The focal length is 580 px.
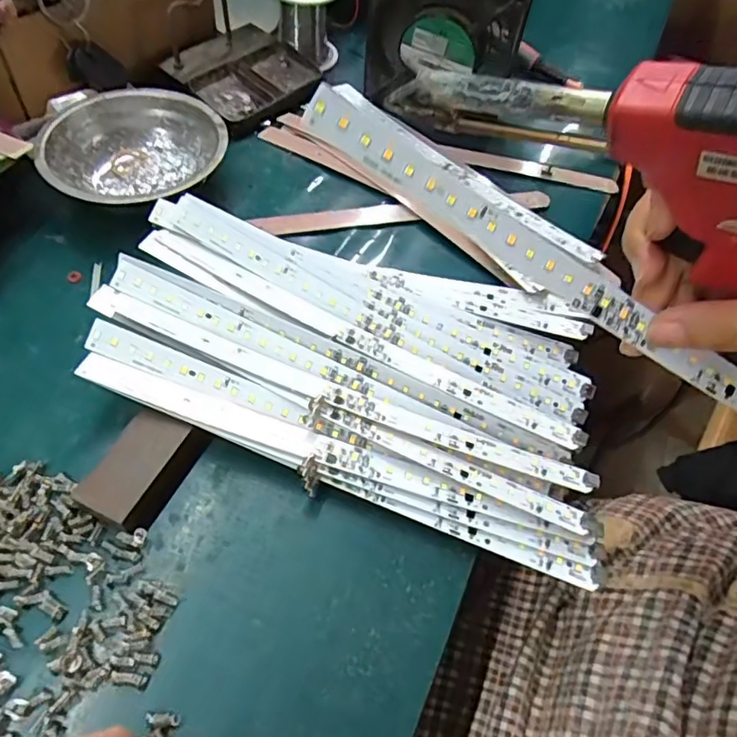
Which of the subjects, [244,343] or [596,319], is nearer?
[596,319]

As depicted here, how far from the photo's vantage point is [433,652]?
28.0cm

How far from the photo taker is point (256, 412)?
12.53 inches

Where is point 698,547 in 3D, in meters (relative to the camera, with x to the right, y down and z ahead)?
(0.190, 0.103, 0.334)

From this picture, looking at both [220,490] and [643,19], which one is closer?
[220,490]

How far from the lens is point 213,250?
0.37 meters

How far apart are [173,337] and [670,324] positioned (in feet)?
0.82

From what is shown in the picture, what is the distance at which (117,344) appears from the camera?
31.6 centimetres

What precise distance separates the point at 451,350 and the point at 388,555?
5.23 inches

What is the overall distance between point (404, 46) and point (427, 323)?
252mm

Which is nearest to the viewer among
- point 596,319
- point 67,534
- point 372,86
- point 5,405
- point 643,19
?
point 596,319

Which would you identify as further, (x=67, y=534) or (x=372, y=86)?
(x=372, y=86)

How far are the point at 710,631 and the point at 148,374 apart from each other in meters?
0.32

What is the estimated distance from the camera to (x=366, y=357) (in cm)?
34.0

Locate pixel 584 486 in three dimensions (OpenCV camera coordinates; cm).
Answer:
(11.5, 6.3, 30.9)

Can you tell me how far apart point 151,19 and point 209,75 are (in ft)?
0.20

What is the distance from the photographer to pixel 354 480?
30.7 centimetres

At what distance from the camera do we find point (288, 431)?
31.6cm

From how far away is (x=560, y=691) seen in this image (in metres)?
0.32

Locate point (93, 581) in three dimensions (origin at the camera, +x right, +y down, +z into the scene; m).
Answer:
(-0.132, 0.102, 0.279)

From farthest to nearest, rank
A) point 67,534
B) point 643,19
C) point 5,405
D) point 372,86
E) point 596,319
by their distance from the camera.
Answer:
point 643,19 → point 372,86 → point 5,405 → point 67,534 → point 596,319

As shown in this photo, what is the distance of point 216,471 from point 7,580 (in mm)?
107

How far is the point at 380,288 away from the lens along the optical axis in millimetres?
380
